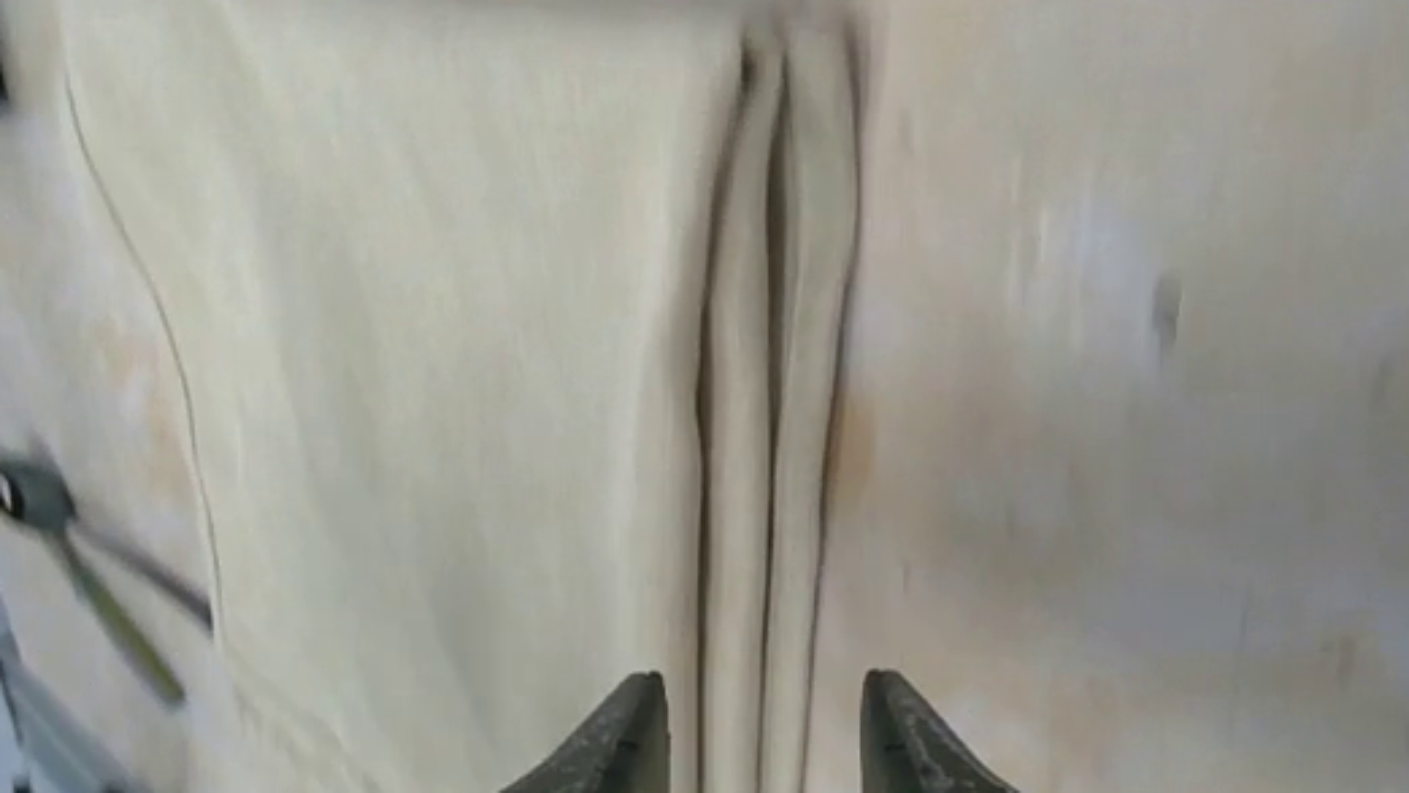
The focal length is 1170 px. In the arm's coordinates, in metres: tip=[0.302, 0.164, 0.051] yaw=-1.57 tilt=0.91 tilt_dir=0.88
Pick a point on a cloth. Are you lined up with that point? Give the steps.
Cloth: at (480, 182)
Going straight down, the gripper lands at: (950, 605)
Error right in the picture ~ -0.115 m
Error up in the picture ~ 0.056 m
Picture right, in the arm's axes = (cos(yaw), sin(yaw)) = (cos(-1.57), sin(-1.57)) = (0.001, -1.000)
Picture up, in the arm's axes = (-sin(yaw), cos(yaw)) = (1.000, 0.001)
Move = error right * picture right + error up * picture up = -0.115 * (0.001, -1.000) + 0.056 * (1.000, 0.001) = (0.056, 0.115) m
Goal = tip + move = (0.302, 0.164) + (0.056, 0.115) = (0.358, 0.279) m
Length of the move = sqrt(0.056**2 + 0.115**2) = 0.128 m
Lined up (within 0.02 m)? 0.128 >= 0.02, so no
